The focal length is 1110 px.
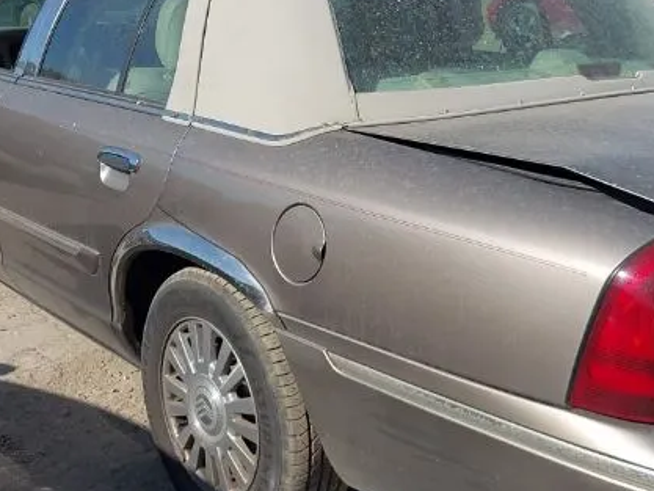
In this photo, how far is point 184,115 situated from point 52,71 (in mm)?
919

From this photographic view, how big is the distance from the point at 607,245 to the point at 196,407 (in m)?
1.44

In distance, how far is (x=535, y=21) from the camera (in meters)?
3.23

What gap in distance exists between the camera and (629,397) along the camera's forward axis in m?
2.01

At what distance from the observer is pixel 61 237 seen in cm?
352

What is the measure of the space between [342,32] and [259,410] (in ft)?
3.22

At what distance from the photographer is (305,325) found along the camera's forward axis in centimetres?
254

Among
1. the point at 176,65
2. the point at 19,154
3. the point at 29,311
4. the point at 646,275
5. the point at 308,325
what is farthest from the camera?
the point at 29,311

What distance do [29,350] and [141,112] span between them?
160 centimetres

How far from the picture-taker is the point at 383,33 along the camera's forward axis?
9.55ft

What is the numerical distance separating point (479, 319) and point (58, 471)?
5.94 feet

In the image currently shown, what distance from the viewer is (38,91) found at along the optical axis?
3744 mm

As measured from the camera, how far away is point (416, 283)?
225 cm

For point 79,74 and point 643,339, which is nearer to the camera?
point 643,339

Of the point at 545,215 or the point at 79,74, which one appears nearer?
the point at 545,215

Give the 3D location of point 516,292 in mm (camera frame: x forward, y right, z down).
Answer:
(2089, 360, 89)

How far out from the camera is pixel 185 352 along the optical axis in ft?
10.1

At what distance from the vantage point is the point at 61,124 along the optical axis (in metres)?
3.51

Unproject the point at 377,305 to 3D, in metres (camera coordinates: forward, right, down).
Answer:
(2.34, 0.11, 0.13)

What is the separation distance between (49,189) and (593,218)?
203 centimetres

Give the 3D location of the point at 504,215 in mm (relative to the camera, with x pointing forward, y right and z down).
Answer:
(2152, 347, -58)

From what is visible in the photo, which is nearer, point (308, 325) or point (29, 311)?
point (308, 325)

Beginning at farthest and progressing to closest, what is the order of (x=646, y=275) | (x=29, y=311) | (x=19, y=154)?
(x=29, y=311), (x=19, y=154), (x=646, y=275)
